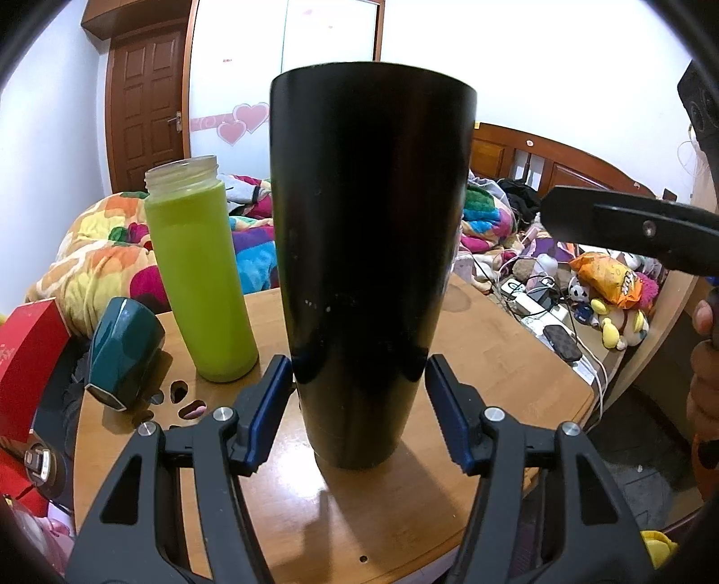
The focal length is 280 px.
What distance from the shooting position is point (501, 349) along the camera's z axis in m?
0.277

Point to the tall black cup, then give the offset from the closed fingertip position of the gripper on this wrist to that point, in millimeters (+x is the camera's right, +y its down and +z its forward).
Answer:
(364, 270), offset (1, -40, -60)

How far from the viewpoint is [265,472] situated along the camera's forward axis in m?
0.155

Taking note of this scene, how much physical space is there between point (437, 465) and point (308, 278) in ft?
0.572

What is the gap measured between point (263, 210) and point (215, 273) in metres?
0.630

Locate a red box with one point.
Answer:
(27, 351)

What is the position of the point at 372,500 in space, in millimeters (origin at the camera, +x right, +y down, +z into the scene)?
(8, 140, 144)

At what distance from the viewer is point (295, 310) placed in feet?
0.289

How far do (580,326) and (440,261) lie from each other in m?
0.788

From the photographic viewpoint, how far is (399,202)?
62 mm

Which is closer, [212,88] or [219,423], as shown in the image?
[219,423]

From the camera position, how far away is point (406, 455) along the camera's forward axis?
0.574ft

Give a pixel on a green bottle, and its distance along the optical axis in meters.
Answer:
(198, 274), 0.164 meters

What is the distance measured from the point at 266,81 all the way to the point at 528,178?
191.0cm

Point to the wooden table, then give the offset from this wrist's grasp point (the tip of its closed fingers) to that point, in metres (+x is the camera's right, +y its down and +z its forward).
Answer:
(494, 360), offset (0.144, 0.040, 0.132)

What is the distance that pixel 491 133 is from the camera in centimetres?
117.0

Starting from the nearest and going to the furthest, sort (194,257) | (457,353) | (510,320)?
(194,257) → (457,353) → (510,320)

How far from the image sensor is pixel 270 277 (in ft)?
1.691

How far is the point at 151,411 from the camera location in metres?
0.175

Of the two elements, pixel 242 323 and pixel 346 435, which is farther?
pixel 242 323

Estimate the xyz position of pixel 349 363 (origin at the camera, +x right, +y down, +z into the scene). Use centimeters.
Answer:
(-0.4, 2.4, 8.9)
